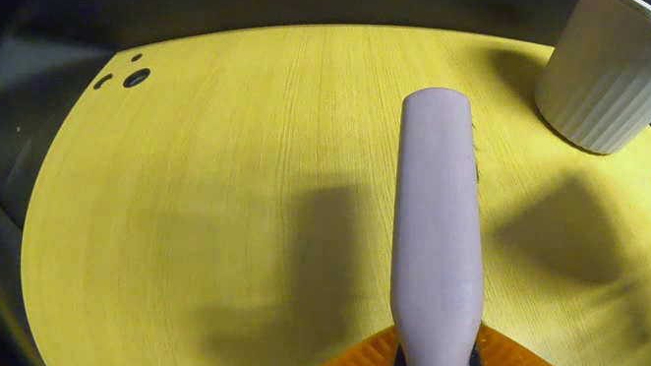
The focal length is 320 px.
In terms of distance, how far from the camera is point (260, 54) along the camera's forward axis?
0.35 meters

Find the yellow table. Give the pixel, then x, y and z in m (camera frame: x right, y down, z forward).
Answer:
(206, 217), at (-0.093, 0.028, 0.226)

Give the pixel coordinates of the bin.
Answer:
[613,74]

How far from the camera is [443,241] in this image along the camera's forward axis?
0.10m

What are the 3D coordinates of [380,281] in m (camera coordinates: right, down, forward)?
(0.032, 0.072, 0.191)

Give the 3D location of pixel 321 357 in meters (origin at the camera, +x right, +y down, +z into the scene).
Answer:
(-0.012, 0.117, 0.165)

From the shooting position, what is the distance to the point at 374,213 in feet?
0.72

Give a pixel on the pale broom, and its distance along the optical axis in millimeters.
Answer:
(438, 217), 107 millimeters

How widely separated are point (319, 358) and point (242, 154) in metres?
0.18

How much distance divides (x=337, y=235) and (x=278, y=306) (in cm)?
6.8

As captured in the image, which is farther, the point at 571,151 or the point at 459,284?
the point at 571,151

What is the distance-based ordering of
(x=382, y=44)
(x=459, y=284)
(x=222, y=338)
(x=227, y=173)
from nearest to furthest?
(x=459, y=284)
(x=222, y=338)
(x=227, y=173)
(x=382, y=44)

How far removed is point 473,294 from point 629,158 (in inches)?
13.88

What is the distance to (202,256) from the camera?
8.22 inches

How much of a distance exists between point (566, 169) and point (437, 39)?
0.892ft

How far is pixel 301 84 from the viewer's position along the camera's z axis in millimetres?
312

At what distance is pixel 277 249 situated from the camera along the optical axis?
209 mm

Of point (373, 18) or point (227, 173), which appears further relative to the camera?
point (373, 18)

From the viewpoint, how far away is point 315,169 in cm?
24.6

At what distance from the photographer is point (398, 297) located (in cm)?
10.2
